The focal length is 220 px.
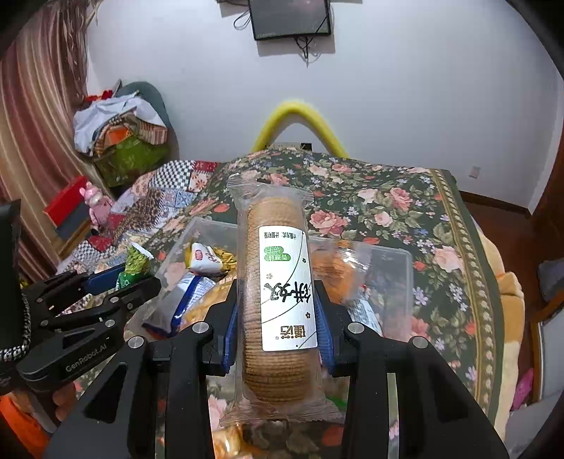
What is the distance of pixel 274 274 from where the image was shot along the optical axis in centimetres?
9.9

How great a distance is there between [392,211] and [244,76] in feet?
3.795

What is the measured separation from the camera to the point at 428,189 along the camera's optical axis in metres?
0.367

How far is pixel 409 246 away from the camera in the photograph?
294mm

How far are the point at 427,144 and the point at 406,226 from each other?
111.7 cm

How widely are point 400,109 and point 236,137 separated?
1.046 metres

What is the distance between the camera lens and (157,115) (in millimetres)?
1126

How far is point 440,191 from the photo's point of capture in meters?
0.355

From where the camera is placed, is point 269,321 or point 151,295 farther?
point 151,295

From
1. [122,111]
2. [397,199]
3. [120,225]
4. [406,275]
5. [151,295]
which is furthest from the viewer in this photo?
[122,111]

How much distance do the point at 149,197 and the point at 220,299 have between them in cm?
83.8

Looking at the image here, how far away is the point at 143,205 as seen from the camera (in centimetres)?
80.6

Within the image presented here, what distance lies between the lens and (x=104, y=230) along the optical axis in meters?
0.747

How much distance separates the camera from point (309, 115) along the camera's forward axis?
43.46 inches

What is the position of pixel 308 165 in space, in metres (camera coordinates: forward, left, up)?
(0.543, -0.085, 0.179)

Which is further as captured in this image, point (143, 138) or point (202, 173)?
point (143, 138)

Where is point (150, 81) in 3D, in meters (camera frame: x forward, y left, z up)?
(1.079, 0.896, 1.096)
